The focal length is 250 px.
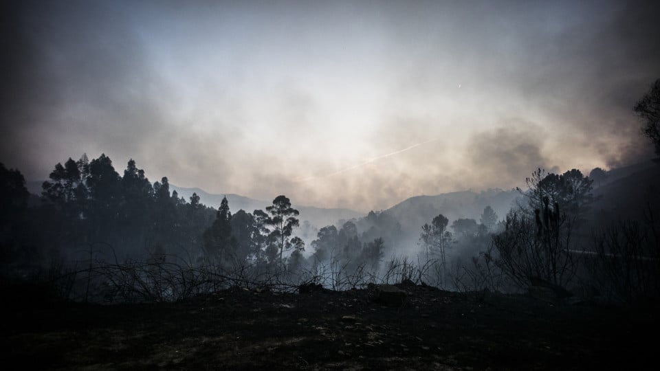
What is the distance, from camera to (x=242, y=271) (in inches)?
249

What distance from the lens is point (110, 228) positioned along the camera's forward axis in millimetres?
45875

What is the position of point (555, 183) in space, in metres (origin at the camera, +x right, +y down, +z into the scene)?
(36.30, -0.28, 39.78)

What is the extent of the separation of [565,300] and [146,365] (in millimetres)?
9315

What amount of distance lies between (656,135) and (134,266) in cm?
2935

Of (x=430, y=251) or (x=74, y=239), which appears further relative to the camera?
(x=430, y=251)

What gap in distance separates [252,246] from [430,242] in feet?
154

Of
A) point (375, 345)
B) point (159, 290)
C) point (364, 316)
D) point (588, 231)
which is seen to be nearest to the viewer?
point (375, 345)

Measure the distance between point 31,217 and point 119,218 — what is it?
12.0 metres

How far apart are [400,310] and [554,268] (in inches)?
268

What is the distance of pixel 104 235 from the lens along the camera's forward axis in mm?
45625

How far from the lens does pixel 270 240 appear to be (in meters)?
46.0

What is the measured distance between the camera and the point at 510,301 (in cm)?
643

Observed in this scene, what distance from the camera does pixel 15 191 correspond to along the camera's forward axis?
39938 mm

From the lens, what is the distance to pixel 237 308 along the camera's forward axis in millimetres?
4676

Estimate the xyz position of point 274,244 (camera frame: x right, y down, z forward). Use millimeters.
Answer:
(-10753, 11421, 47938)

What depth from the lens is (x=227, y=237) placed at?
126ft

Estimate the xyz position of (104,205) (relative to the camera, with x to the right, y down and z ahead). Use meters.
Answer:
(-41.75, 3.63, 45.75)

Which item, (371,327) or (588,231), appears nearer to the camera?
(371,327)

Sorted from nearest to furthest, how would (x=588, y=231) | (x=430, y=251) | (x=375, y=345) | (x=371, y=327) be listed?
(x=375, y=345)
(x=371, y=327)
(x=588, y=231)
(x=430, y=251)

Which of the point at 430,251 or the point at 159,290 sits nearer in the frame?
the point at 159,290

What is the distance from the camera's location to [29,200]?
69.6 metres

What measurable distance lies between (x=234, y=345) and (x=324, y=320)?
5.43 ft
